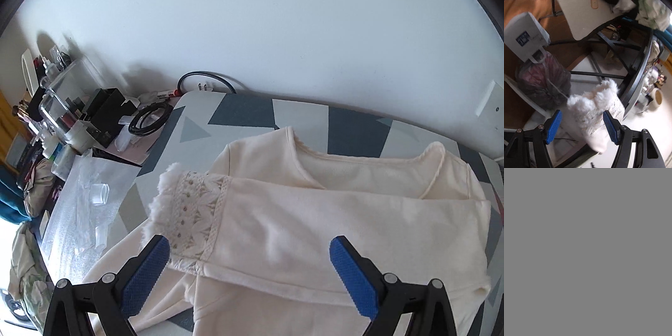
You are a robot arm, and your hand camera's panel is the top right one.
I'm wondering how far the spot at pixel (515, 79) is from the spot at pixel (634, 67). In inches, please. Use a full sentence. Measured point to point, the spot at pixel (634, 67) and the spot at pixel (515, 79) are 26.9 inches apart.
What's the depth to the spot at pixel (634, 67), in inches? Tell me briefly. The depth of the spot at pixel (634, 67) is 9.1 inches.
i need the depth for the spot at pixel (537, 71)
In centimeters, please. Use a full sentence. In camera coordinates, the spot at pixel (537, 71) has a depth of 42.4 centimeters.
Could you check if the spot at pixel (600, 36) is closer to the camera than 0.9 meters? yes
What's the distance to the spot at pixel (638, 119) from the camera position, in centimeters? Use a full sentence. Looking through the camera, the spot at pixel (638, 119) is about 59.6 centimeters away.
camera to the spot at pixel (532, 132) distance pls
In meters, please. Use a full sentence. From the viewpoint of this photo, the spot at pixel (532, 132) is 0.055 meters away.
